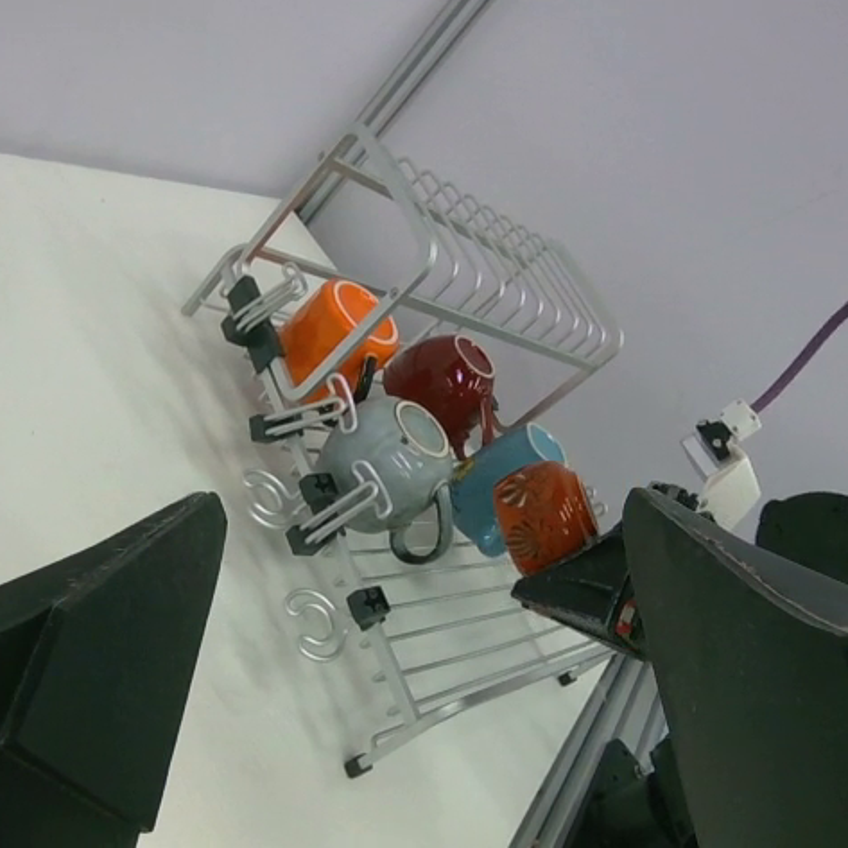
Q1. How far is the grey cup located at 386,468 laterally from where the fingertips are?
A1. 24 millimetres left

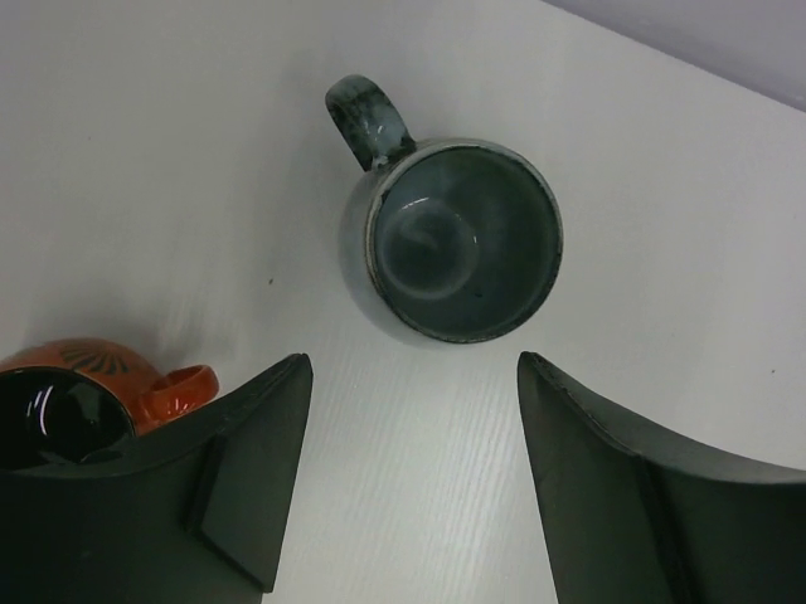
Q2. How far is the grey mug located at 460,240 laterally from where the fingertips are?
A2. 25 millimetres right

